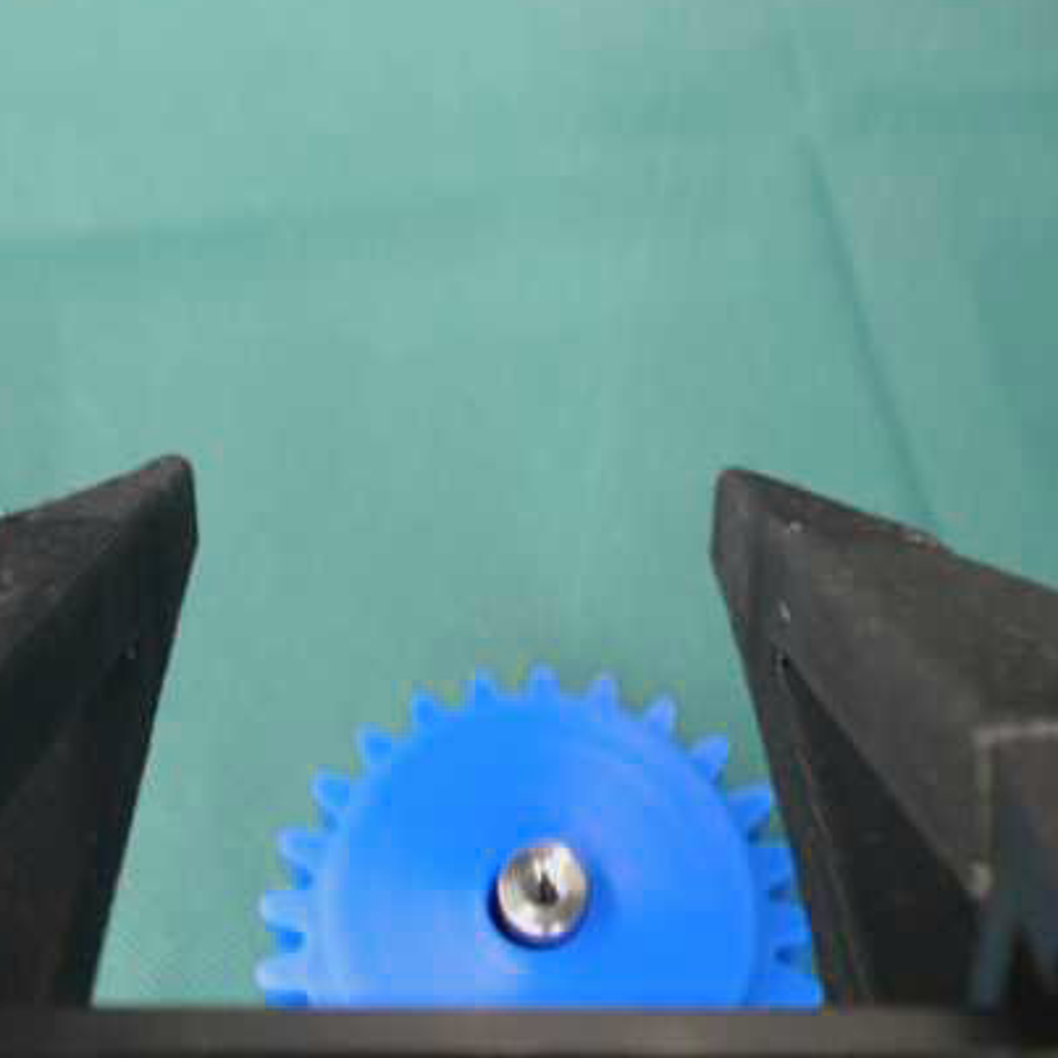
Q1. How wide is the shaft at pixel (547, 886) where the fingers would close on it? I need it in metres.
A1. 0.013 m

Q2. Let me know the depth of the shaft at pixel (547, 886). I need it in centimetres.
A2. 22.6 cm

